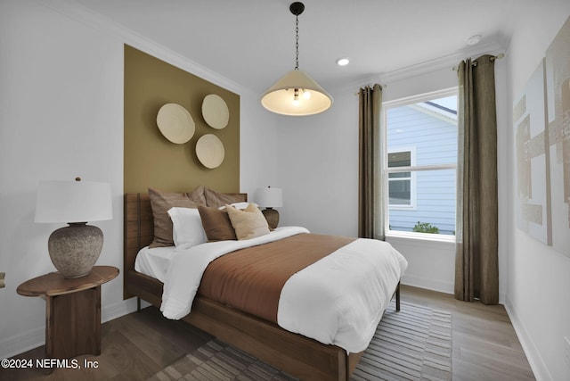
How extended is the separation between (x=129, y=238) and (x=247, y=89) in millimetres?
2674

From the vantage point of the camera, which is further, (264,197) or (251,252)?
(264,197)

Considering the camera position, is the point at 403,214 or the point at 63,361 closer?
the point at 63,361

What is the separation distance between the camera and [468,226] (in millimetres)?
2842

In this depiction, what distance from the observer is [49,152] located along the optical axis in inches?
82.3

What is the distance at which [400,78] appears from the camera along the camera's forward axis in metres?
3.42

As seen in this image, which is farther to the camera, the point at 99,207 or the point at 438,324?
the point at 438,324

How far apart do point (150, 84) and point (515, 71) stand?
3.64 m

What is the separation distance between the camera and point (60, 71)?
2.16 metres

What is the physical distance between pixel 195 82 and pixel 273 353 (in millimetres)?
3109

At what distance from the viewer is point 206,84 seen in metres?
3.40

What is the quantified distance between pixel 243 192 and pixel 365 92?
2.27 meters

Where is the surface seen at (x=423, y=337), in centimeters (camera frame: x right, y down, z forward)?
(112, 119, 208)

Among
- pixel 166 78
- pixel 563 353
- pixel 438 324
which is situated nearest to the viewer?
pixel 563 353

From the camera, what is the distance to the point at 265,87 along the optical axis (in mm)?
3971

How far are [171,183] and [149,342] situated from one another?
1.61 metres

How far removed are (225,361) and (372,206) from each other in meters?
2.49

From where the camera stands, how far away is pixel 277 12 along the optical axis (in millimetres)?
2287

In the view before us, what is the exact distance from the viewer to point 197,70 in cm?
326

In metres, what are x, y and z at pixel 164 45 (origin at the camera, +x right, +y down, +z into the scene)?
(-1.33, -1.59, 2.82)

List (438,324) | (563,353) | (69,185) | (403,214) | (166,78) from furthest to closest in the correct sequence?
(403,214), (166,78), (438,324), (69,185), (563,353)

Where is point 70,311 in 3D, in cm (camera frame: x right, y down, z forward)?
(-148, 84, 178)

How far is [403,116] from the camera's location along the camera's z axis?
3.55 meters
